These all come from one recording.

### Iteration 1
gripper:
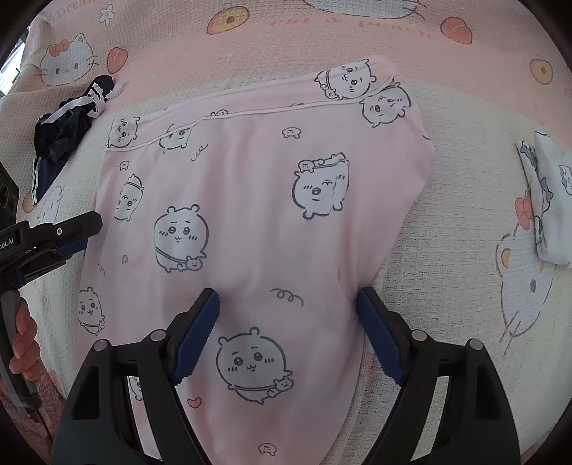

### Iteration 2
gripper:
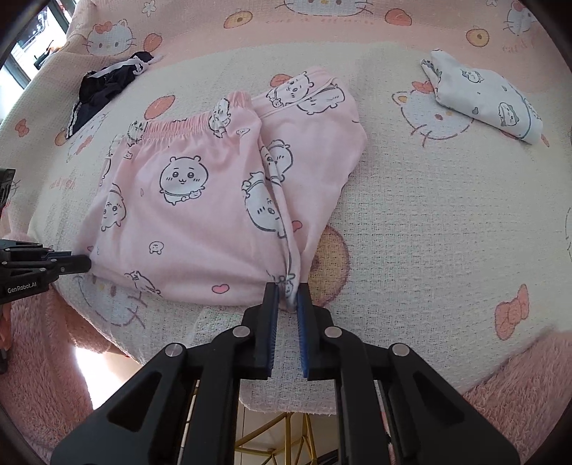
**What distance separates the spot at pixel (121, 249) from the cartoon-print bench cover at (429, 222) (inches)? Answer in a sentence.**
From the spot at pixel (121, 249) to the cartoon-print bench cover at (429, 222) it is 9.1 inches.

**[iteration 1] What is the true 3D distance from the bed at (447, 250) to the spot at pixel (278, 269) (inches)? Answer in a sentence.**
Going straight from the bed at (447, 250) to the spot at pixel (278, 269) covers 3.9 inches.

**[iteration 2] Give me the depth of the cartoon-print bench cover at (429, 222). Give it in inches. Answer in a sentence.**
In camera coordinates, the cartoon-print bench cover at (429, 222) has a depth of 5.2 inches.

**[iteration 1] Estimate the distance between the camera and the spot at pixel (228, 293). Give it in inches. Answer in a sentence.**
The camera's distance to the spot at pixel (228, 293) comes out to 4.6 inches.

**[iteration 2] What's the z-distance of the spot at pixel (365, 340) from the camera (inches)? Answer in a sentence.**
The camera sees the spot at pixel (365, 340) at a depth of 4.6 inches.

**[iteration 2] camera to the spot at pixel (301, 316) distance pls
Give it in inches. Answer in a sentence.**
The depth at the spot at pixel (301, 316) is 3.6 inches.

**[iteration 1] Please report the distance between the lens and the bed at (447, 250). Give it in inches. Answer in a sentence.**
Measured from the camera, the bed at (447, 250) is 4.0 inches away.

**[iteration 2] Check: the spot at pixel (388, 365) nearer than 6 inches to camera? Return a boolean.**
true

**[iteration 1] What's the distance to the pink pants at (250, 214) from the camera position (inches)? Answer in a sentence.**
Along the camera's viewing axis, the pink pants at (250, 214) are 4.9 inches out.

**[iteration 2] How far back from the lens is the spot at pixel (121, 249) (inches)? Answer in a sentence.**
From the lens, the spot at pixel (121, 249) is about 5.4 inches away.

